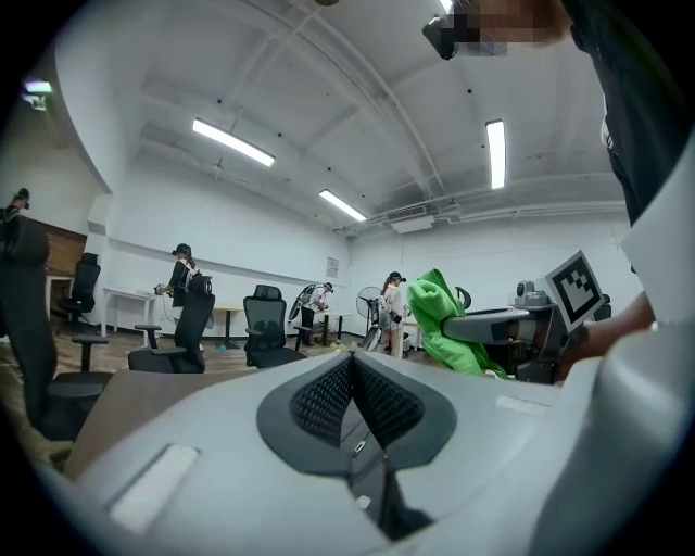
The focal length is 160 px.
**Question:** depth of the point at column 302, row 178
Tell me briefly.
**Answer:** The depth is 2.87 m.

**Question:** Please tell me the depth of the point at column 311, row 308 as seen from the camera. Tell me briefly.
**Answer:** I'd estimate 3.22 m.

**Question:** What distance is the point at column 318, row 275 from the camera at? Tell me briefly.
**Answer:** 4.26 m, roughly.

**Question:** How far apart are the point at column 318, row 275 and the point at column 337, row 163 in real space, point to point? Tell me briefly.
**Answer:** It's about 2.67 m.

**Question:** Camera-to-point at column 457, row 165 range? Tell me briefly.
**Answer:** That's 2.32 m.

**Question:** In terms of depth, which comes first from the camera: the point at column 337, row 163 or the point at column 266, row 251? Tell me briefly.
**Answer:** Going with the point at column 337, row 163.

